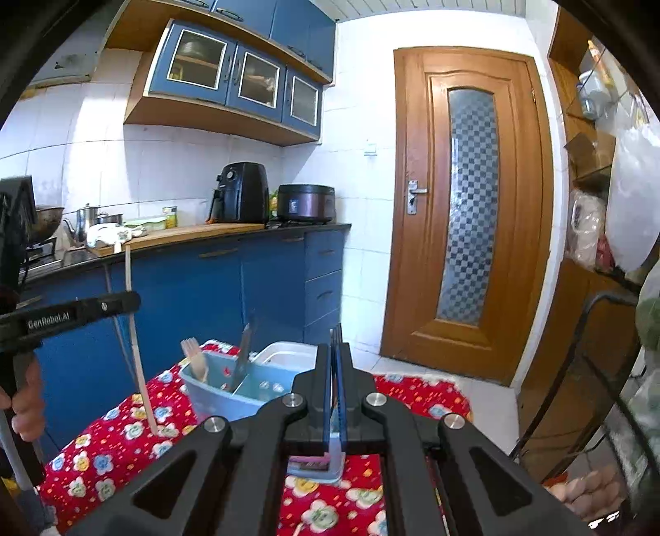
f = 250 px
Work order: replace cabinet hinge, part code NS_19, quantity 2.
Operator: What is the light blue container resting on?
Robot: It is on a red floral tablecloth.
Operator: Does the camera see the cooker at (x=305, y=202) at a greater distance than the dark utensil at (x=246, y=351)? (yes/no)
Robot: Yes.
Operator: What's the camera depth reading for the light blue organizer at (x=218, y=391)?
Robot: The z-distance from the camera to the light blue organizer at (x=218, y=391) is 22.5 centimetres.
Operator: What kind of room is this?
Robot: A kitchen
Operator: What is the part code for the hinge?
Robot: The part code is NS_19.
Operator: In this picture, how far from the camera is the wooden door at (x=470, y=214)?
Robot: The camera is separated from the wooden door at (x=470, y=214) by 109.7 centimetres.
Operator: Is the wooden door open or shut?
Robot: Shut
